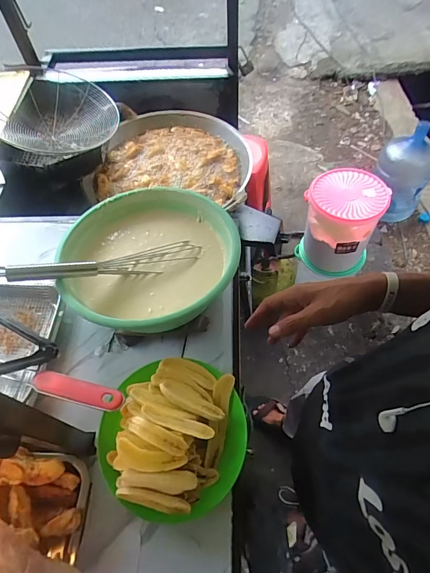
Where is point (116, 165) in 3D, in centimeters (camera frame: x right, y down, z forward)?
(-26.0, -31.8, 97.6)

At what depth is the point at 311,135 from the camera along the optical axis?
2.213 metres

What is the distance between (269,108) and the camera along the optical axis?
235.5 centimetres

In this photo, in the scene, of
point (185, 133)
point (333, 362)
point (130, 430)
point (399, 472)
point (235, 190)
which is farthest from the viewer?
point (333, 362)

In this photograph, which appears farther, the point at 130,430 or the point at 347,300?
the point at 130,430

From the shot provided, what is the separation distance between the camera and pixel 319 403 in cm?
55.5

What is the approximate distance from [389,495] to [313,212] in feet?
3.590

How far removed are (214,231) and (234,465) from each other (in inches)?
15.12

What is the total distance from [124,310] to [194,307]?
13.1 centimetres

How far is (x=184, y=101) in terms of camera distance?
108.9 cm

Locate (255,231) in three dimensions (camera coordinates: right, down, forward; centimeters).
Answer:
(11.2, -15.3, 102.4)

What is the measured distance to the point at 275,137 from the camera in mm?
2239

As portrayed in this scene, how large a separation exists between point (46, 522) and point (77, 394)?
0.166 m

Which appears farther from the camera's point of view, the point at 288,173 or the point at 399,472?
the point at 288,173

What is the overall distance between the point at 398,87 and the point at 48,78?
89.17 inches

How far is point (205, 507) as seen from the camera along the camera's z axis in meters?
0.485

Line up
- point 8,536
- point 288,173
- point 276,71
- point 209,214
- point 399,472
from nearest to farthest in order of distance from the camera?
point 399,472 → point 8,536 → point 209,214 → point 288,173 → point 276,71

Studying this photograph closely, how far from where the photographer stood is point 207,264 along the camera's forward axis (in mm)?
660

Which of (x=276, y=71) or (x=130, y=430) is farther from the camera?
(x=276, y=71)

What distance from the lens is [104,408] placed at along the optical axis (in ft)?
1.661

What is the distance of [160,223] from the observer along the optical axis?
2.334 ft

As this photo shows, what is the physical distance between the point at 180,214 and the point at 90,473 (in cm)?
46.7

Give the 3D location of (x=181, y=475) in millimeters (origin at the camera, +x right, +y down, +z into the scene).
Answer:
(-43, 242, 475)
